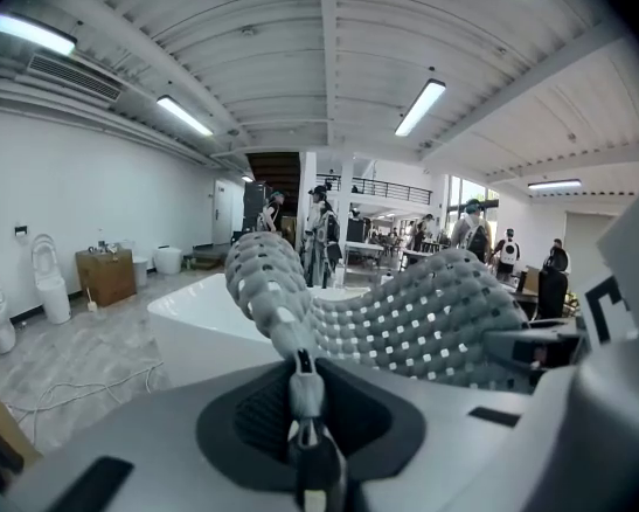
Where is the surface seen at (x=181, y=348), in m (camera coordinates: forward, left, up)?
(0.628, 0.659, -0.434)

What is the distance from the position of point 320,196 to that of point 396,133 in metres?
1.501

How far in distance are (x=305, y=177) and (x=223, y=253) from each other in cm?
254.8

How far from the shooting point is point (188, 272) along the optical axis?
297.5 centimetres

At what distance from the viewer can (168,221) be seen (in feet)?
9.896

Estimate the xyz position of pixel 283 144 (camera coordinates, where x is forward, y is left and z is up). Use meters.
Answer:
(3.270, 0.705, 2.293)

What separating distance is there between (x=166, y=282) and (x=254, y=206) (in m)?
2.321

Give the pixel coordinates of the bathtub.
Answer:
(200, 312)

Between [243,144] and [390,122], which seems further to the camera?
[243,144]

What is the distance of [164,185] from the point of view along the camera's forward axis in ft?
9.051

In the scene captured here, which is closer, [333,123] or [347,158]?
[333,123]

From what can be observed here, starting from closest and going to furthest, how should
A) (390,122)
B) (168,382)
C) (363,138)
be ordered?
(168,382) < (390,122) < (363,138)

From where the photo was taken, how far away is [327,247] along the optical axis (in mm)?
2432

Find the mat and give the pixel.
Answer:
(403, 312)

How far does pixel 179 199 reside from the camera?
323.9cm

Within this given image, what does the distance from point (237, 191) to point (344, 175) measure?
3.606 metres

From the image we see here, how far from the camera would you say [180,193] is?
3.238m

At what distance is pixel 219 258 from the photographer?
11.905 ft

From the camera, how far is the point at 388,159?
11.032 ft
